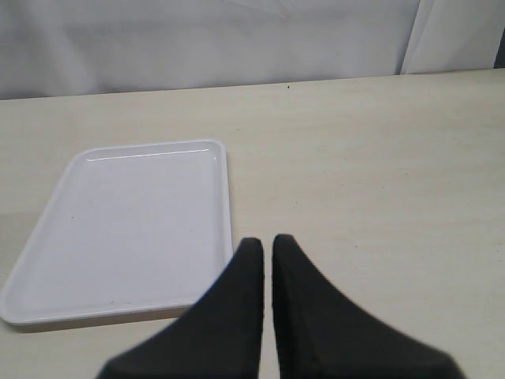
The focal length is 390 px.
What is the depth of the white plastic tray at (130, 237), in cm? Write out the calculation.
Physical size ≈ 19.6 cm
Opposite edges: (29, 239), (230, 222)
Apparent size = sqrt((230 - 29)^2 + (239 - 222)^2) = 202 px
Distance = focal length * physical size / apparent size = 390 * 19.6 / 202 = 37.8 cm
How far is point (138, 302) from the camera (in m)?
0.331
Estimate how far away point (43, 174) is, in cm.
48.8
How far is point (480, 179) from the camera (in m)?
0.439
